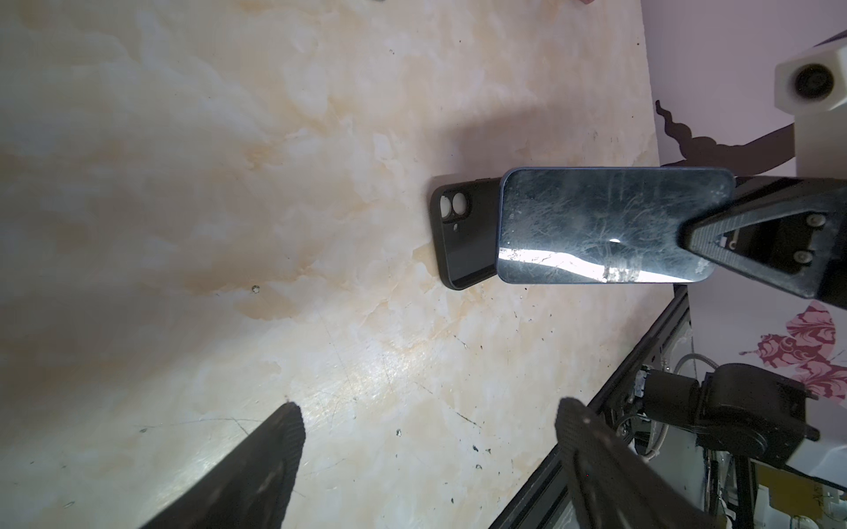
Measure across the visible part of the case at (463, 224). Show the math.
Real size ≈ 7.9 cm
Edges: (460, 290), (465, 182)
Size in pixels = √((465 - 460)² + (290 - 182)²) = 108 px
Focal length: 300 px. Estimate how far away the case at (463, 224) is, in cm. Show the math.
Depth = focal length · real size / size in pixels = 300 · 7.9 / 108 = 21.9 cm
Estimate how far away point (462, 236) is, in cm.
23.1
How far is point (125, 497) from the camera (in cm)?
11.9
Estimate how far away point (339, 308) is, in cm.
17.4
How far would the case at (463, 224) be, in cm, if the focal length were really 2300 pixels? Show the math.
Depth = focal length · real size / size in pixels = 2300 · 7.9 / 108 = 168.2 cm
